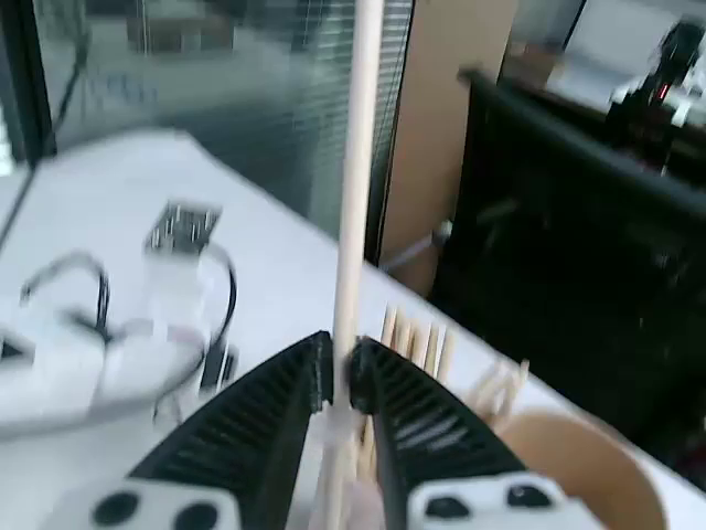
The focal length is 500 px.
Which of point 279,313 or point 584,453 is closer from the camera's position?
point 584,453

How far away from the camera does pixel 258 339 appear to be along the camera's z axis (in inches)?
18.23

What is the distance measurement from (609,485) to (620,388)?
477mm

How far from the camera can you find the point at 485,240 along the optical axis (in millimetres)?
753

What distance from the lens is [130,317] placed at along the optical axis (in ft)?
1.469

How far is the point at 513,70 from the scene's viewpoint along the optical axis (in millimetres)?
1479

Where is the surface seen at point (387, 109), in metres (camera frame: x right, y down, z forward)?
(0.053, -0.349, 1.119)

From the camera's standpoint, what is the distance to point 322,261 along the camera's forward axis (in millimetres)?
574

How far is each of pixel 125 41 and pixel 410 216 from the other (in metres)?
0.712

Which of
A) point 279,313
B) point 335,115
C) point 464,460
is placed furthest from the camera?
point 335,115

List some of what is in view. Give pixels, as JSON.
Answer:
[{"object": "single pale wooden chopstick", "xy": [355, 166]}]

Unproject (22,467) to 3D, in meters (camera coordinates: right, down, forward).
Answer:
(-0.228, 0.135, 0.331)

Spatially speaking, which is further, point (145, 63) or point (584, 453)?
point (145, 63)

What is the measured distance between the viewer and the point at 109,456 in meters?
0.352

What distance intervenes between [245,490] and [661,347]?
63.7 cm

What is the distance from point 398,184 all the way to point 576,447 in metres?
0.927

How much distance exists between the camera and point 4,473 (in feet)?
1.067

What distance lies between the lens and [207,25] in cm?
75.5
